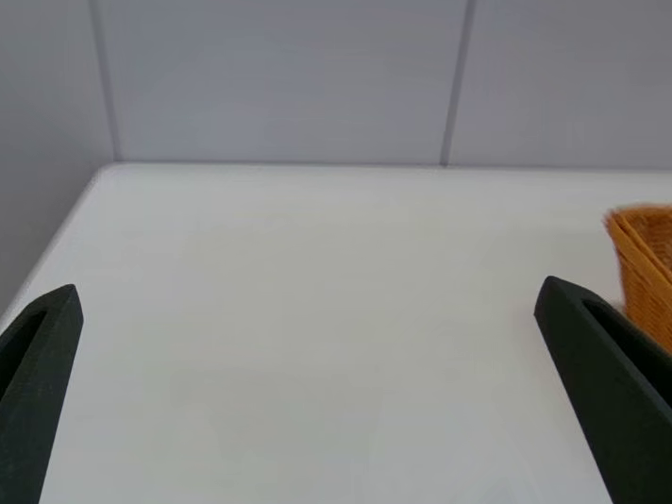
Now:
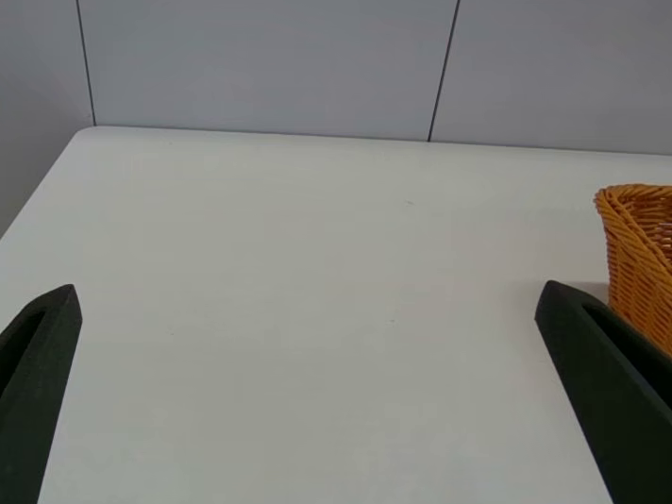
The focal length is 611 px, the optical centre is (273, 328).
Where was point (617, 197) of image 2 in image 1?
[625, 217]
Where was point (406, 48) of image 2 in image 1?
[416, 79]
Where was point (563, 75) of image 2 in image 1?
[573, 98]
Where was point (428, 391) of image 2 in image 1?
[446, 413]
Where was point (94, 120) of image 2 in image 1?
[117, 155]
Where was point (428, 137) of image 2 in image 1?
[443, 162]
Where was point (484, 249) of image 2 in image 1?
[499, 272]
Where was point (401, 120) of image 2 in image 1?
[415, 146]
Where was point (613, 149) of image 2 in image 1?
[626, 168]
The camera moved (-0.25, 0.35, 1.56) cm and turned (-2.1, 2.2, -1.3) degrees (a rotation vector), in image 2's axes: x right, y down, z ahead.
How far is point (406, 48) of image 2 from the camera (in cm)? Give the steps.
In image 1: (416, 79)
Lens distortion: small
Corrected for the turn = (416, 79) rotated by (2.1, -2.2, 1.3) degrees = (399, 58)
Parallax in y = 58 − 48 = 10 px
Pixels from centre = 58 − 328 = -270 px
Depth = (focal length × move down − pixels from centre × move ahead) ÷ parallax = (611 × 0.35 − (-270) × 1.56) ÷ 10 = (213.85 − (-421.2)) ÷ 10 = 635.05 ÷ 10 = 63.5 cm
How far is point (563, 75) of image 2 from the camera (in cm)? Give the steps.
In image 1: (573, 98)
Lens distortion: small
Corrected for the turn = (573, 98) rotated by (2.1, -2.2, 1.3) degrees = (554, 83)
Parallax in x = 554 − 563 = -9 px, too small to triangulate
Estimated depth ≈ 64.8 cm
